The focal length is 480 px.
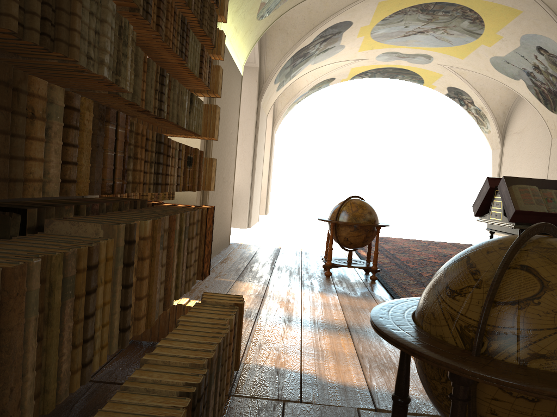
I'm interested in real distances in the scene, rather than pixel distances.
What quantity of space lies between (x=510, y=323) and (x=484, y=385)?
231 mm

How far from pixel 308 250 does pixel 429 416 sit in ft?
27.5

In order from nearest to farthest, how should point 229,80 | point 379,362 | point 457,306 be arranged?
point 457,306 → point 379,362 → point 229,80

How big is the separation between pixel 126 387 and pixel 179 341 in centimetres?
67

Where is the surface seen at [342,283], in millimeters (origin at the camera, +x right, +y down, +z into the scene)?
(1046, 1066, 7891)

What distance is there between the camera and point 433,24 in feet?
54.5

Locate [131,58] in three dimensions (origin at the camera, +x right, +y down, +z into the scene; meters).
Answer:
(-0.59, -0.64, 1.93)

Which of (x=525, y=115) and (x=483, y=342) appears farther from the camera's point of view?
(x=525, y=115)

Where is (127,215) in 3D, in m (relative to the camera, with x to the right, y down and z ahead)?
(-0.85, -0.02, 2.70)

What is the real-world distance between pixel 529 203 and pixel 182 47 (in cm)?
663

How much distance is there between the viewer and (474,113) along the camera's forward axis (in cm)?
2426

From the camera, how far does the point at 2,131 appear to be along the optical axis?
3.75 feet

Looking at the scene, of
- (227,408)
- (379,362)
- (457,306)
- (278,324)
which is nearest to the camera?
(457,306)

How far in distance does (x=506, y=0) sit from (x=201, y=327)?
578 inches

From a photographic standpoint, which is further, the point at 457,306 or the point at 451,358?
the point at 457,306

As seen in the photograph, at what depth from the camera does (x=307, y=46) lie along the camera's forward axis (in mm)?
15942

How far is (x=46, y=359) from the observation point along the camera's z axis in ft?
5.10

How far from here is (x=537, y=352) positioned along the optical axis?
1566mm

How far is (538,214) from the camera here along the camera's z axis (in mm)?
7439

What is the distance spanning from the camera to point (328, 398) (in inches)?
138

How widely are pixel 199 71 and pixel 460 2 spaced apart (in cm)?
1406

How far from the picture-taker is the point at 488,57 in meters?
18.2

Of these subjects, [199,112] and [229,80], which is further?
[229,80]
